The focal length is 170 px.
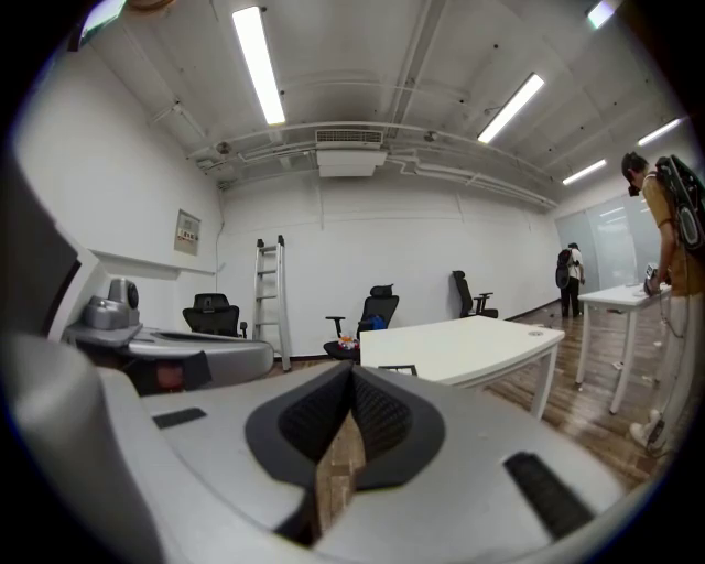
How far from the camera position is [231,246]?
7.681 ft

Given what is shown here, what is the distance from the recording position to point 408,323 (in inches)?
96.22

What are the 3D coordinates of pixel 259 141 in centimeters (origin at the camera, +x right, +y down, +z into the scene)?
(-132.2, -201.9, 182.0)

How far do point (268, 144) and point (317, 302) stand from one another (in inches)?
95.18

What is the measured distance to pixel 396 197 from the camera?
8.603 feet

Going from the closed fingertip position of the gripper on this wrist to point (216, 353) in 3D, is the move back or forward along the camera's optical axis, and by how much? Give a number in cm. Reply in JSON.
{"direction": "back", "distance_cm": 2.3}

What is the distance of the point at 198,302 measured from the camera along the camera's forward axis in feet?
3.835

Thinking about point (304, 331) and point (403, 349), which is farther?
point (304, 331)

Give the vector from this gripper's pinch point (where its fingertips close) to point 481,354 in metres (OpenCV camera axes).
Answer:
(0.442, 0.192, 0.331)

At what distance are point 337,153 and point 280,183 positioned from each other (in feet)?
3.886

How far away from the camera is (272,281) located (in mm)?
2322

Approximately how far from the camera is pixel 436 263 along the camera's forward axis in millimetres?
2546

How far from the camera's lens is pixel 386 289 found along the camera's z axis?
1.943 metres

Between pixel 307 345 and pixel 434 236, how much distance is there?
8.837ft

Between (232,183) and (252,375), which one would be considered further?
(232,183)

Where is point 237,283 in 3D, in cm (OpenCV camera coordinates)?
(-176.1, 5.7, 230.7)

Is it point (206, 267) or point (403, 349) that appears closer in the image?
point (403, 349)

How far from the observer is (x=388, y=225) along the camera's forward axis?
2.564 m

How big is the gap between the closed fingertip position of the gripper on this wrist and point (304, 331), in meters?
2.449

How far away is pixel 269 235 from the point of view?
241.5 centimetres

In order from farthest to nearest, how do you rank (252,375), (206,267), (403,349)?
(206,267)
(403,349)
(252,375)

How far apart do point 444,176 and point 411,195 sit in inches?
25.44

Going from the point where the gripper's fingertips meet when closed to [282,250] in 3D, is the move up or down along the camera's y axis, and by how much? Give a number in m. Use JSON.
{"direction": "up", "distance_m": 0.487}

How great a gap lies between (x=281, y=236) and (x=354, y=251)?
1101 mm

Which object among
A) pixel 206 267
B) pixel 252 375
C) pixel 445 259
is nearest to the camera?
pixel 252 375

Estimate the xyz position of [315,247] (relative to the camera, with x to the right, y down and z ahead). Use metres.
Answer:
(-0.524, -0.495, 2.456)

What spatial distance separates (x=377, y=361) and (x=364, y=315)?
150.4 cm
